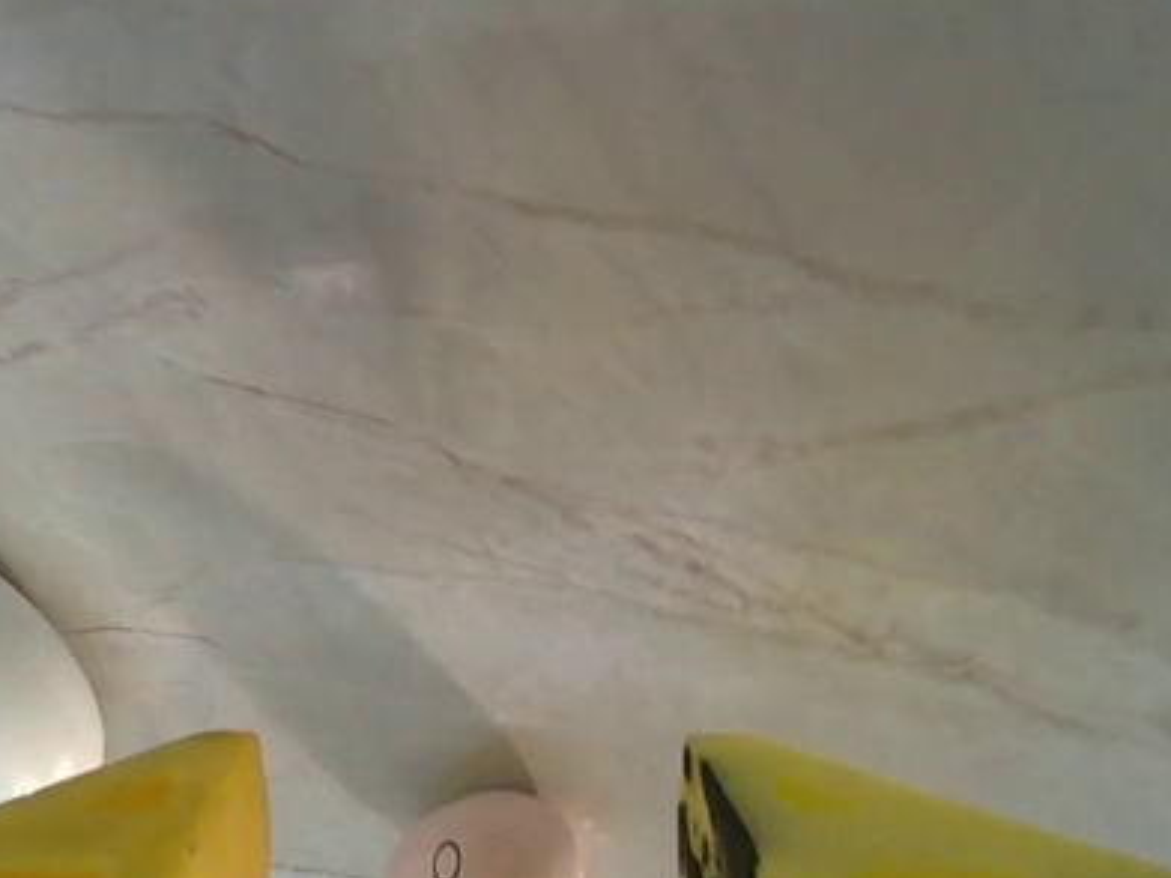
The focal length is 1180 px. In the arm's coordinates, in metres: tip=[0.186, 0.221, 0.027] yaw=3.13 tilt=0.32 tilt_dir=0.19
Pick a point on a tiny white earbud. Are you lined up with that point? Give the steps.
Tiny white earbud: at (488, 870)
Where the gripper would land: (527, 641)
Error right in the picture ≈ -0.001 m
Error up in the picture ≈ -0.021 m
Picture right, in the arm's axes = (cos(yaw), sin(yaw)) = (cos(3.13), sin(3.13)) = (-1.000, 0.012)
Picture up, in the arm's axes = (-sin(yaw), cos(yaw)) = (-0.012, -1.000)
Move = error right × picture right + error up × picture up = -0.001 × (-1.000, 0.012) + (-0.021) × (-0.012, -1.000) = (0.001, 0.021) m
Target = tip + move = (0.186, 0.221) + (0.001, 0.021) = (0.187, 0.242) m
Distance to move = √(0.001² + 0.021²) = 0.021 m
Lined up (within 0.02 m)? 0.021 ≥ 0.02, so no
